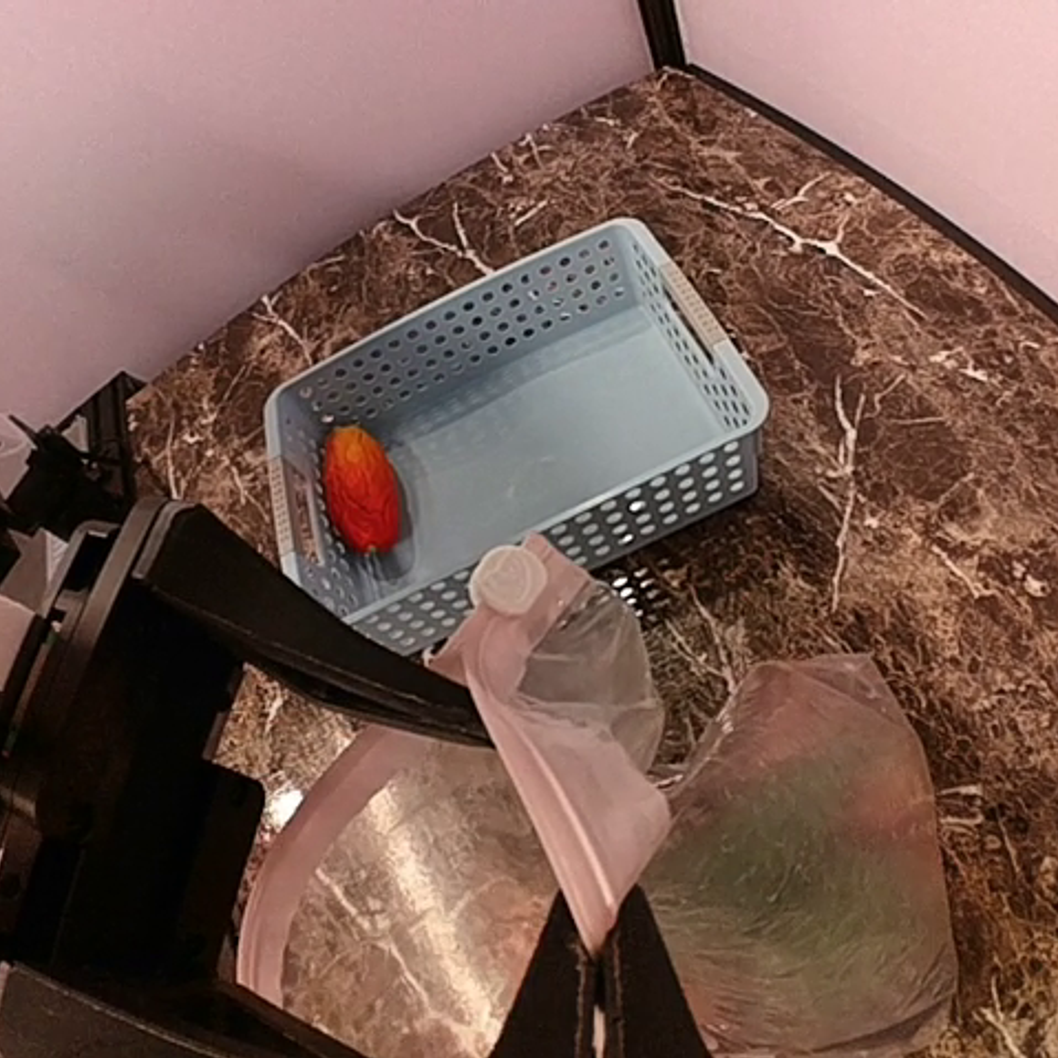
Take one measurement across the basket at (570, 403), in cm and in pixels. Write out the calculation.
Physical span ≈ 29.6 cm
Edges: (279, 546), (726, 335)
Span in the image = √((726 − 279)² + (546 − 335)²) = 494 px
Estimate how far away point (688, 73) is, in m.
0.715
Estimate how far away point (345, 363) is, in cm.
50.6
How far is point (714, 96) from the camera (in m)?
0.684
